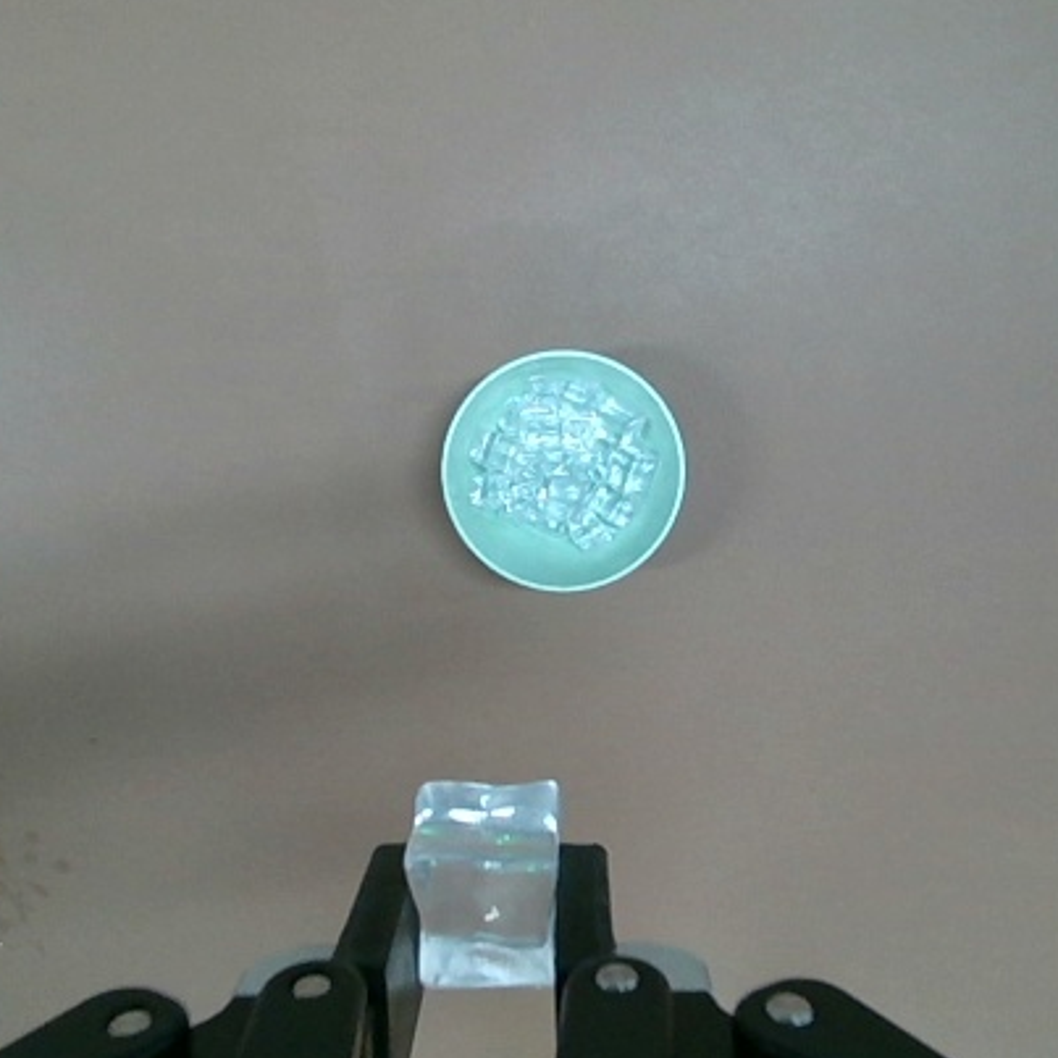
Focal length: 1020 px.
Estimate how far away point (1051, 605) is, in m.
0.624
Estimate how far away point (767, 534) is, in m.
0.617
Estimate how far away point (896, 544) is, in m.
0.618
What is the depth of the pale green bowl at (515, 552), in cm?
57.6
